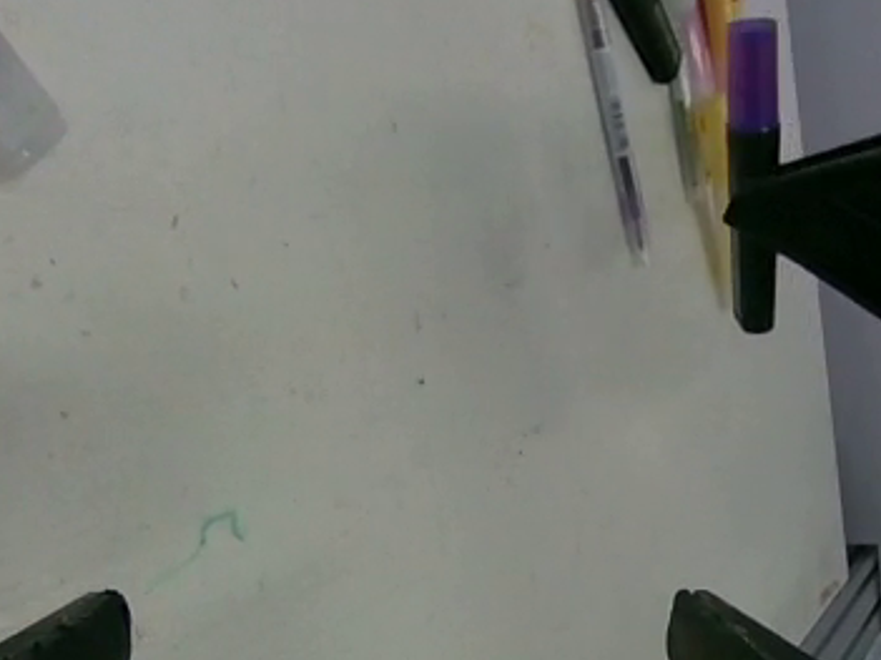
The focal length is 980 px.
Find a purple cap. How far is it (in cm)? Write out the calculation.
Location: (754, 38)
Edges: (754, 18), (754, 131)
Apparent size = 131 - 18 = 113 px
Physical size: about 3.4 cm
Depth = focal length * physical size / apparent size = 980 * 3.4 / 113 = 29.5 cm
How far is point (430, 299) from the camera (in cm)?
34.1
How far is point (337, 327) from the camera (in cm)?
30.4
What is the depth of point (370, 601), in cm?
31.2
